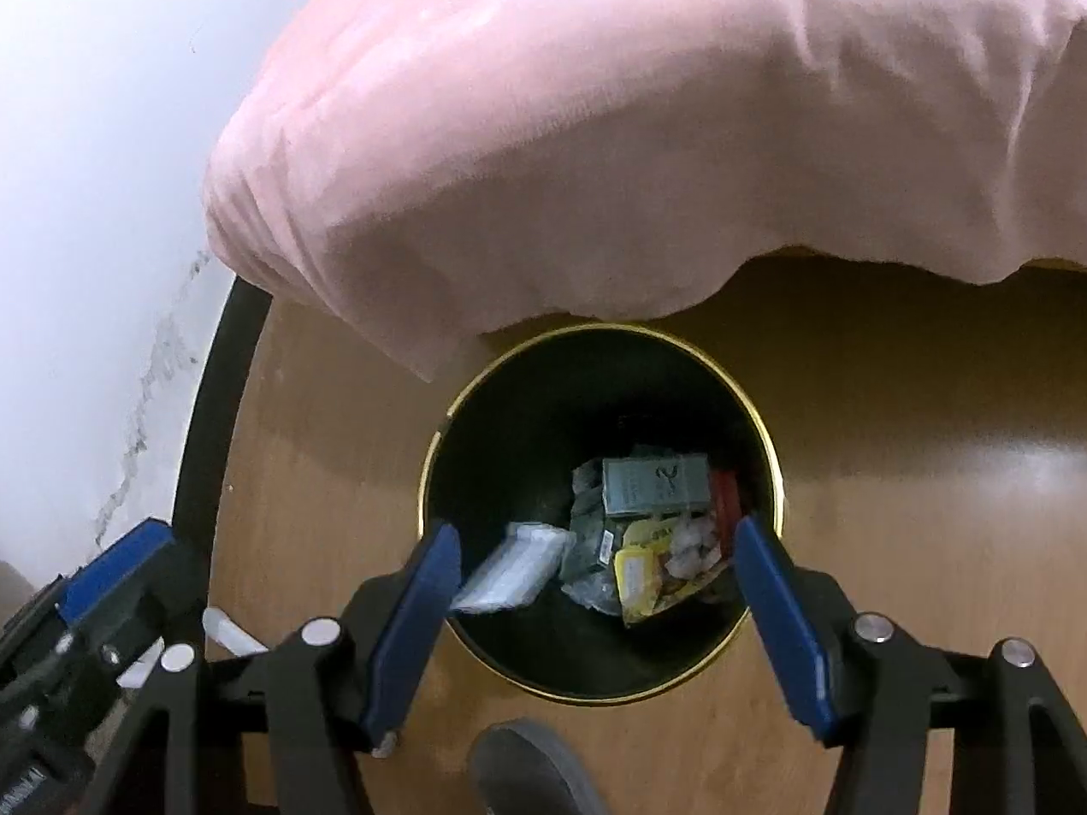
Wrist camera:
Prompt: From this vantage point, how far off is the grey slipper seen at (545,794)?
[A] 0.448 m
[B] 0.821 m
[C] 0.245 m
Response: A

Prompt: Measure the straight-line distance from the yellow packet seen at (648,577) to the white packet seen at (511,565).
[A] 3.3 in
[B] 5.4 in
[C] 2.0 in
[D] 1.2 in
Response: B

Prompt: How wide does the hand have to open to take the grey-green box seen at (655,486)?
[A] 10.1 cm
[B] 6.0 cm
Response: B

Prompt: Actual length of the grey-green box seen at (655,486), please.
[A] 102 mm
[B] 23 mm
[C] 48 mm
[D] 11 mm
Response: A

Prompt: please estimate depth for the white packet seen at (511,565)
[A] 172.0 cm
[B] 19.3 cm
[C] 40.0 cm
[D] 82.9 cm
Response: C

